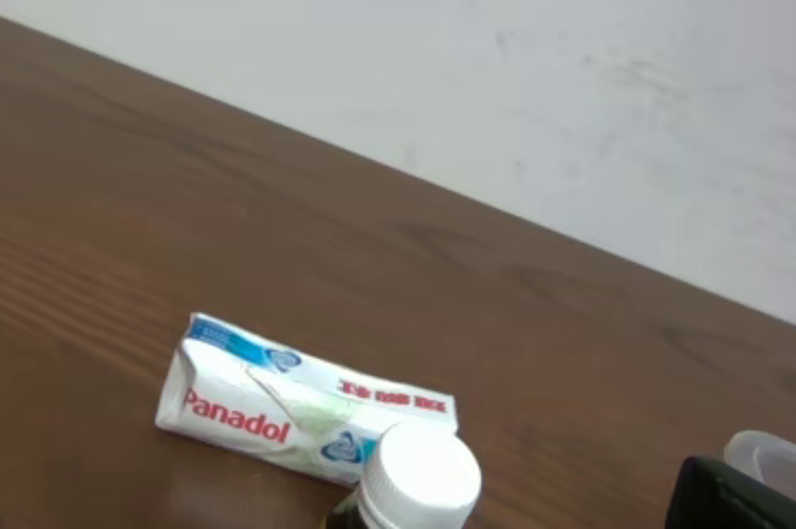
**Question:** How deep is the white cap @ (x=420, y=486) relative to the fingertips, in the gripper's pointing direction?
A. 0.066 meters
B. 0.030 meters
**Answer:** A. 0.066 meters

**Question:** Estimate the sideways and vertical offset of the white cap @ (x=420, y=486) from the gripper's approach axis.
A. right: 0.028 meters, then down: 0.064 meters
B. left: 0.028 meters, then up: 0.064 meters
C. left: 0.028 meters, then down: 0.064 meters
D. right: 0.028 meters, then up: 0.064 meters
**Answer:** A. right: 0.028 meters, then down: 0.064 meters

